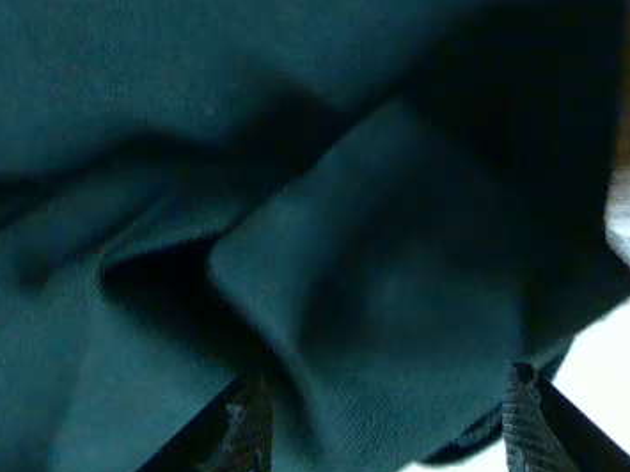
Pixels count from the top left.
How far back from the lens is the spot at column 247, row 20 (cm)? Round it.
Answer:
15 cm
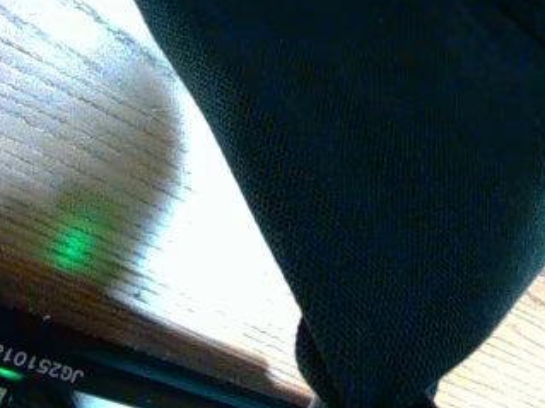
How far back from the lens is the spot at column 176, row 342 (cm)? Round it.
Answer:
24 cm
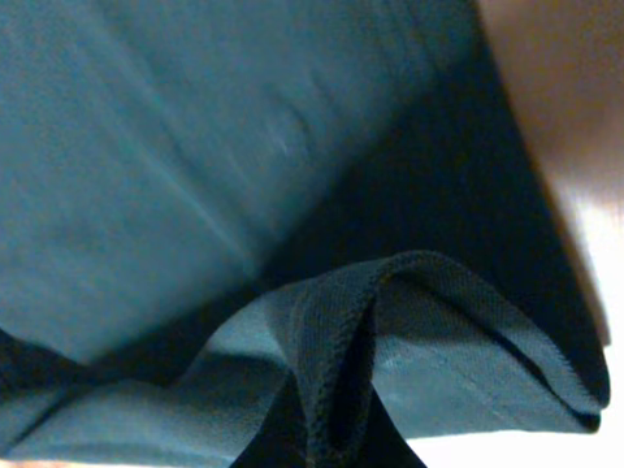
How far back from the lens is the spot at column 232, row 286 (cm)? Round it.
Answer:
19 cm
